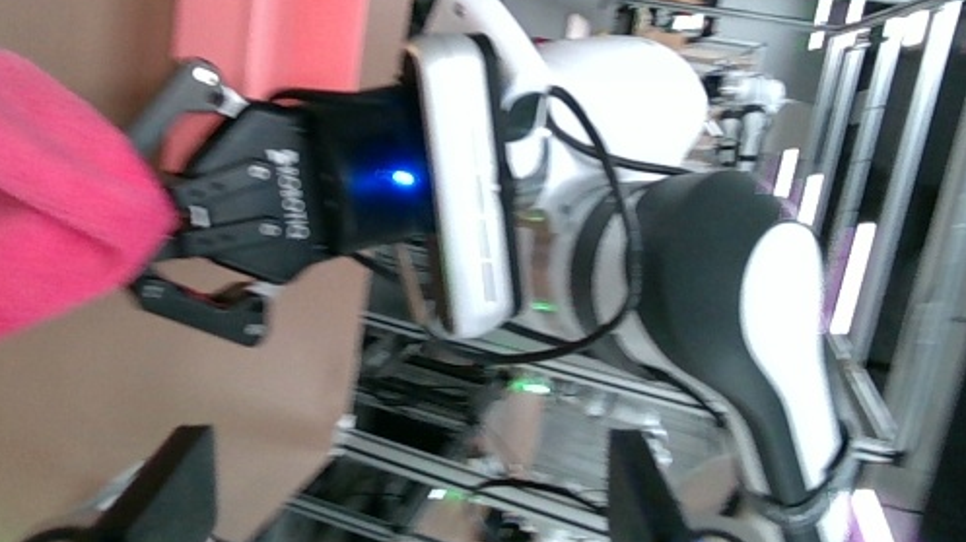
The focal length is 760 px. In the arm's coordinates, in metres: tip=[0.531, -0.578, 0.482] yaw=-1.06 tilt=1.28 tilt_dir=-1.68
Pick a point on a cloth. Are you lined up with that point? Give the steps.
Cloth: pixel (47, 216)
Going straight down, the gripper lands: left of the picture
Gap right in the picture: about 0.053 m
Gap up in the picture: about -0.023 m
Picture right, in the arm's axes = (cos(yaw), sin(yaw)) = (cos(-1.06), sin(-1.06)) = (0.489, -0.872)
Picture up, in the arm's axes = (-sin(yaw), cos(yaw)) = (0.872, 0.489)
Move = gap right * picture right + gap up * picture up = 0.053 * (0.489, -0.872) + (-0.023) * (0.872, 0.489) = (0.006, -0.057) m
Goal = tip + move = (0.531, -0.578) + (0.006, -0.057) = (0.537, -0.635) m
Distance to move = sqrt(0.006^2 + (-0.057)^2) = 0.057 m
Lined up (within 0.02 m)? 0.057 >= 0.02, so no
